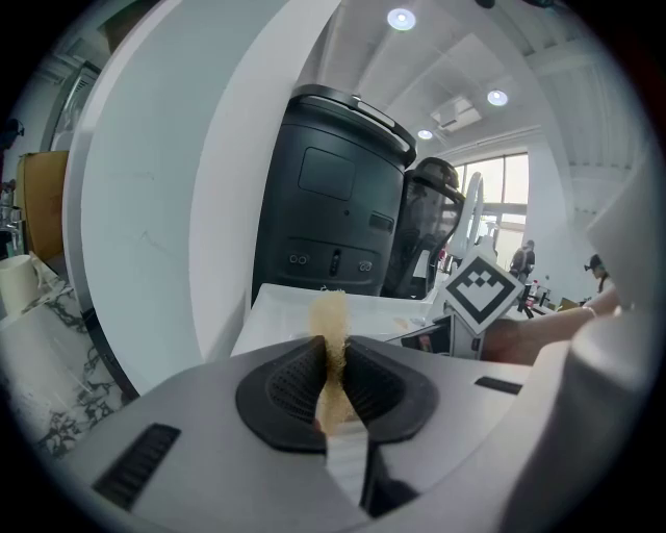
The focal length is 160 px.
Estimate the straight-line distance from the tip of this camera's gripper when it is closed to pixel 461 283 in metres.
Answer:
0.129

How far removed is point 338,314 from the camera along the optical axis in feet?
0.326

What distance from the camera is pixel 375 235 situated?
511mm

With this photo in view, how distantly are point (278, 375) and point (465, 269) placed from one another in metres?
0.186

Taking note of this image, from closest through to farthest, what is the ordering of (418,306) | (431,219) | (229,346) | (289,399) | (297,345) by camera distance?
(289,399) < (297,345) < (229,346) < (418,306) < (431,219)

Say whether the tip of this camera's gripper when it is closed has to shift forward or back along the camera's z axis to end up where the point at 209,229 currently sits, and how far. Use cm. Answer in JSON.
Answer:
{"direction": "forward", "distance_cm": 2.1}

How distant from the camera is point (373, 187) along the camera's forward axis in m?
0.458

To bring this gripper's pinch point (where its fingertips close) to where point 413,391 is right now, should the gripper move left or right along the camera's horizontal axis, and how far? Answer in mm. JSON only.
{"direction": "right", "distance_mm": 24}

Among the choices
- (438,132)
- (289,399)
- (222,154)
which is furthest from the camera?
(438,132)

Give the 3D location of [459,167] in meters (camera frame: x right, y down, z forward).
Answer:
(4.690, -3.404, 4.236)

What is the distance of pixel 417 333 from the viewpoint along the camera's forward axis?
0.153 meters

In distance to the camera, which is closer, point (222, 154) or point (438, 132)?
point (222, 154)

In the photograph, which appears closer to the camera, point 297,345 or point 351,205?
point 297,345

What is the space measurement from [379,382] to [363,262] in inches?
18.33

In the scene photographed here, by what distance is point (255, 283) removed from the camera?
0.421 metres

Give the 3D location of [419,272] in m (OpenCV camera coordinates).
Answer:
(0.497, 0.066, 0.801)

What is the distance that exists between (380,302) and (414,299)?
61.7 cm

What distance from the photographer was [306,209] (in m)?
0.406

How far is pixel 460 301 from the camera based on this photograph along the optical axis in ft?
0.401

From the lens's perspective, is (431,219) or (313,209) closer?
(313,209)

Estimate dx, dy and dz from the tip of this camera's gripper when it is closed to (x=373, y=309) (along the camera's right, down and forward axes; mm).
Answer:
(92, 63, 244)

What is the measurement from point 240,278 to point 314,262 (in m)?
0.226

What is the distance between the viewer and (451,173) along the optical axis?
621 mm

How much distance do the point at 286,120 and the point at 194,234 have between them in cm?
43.1

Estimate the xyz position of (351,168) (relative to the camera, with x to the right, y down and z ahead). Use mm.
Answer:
(59, -266, 412)

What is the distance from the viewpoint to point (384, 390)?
0.062 meters
